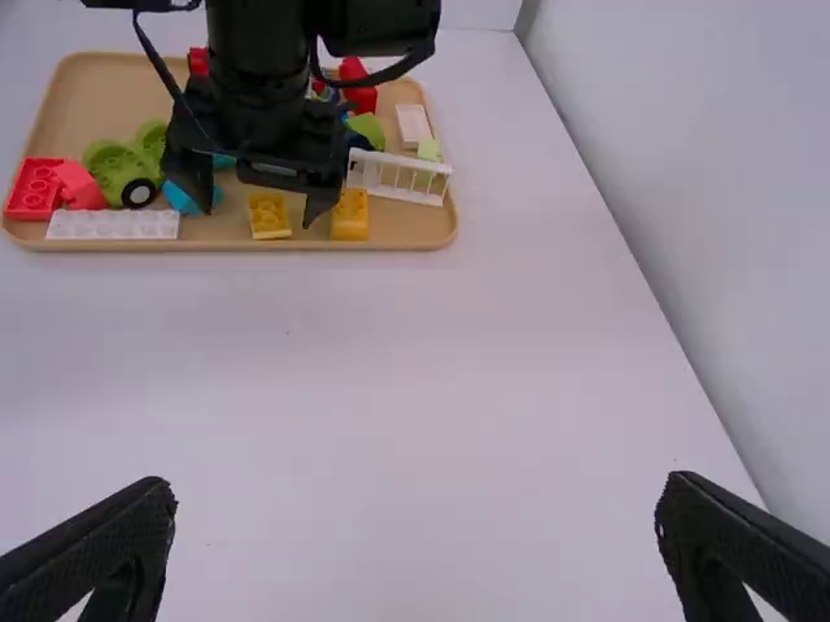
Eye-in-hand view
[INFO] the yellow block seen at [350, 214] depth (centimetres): 45.0
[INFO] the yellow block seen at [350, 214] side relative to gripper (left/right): left
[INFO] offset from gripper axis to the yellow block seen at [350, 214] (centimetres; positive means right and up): -6.1, -4.2
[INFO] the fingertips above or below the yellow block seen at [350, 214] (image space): below
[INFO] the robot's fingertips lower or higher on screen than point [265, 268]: lower
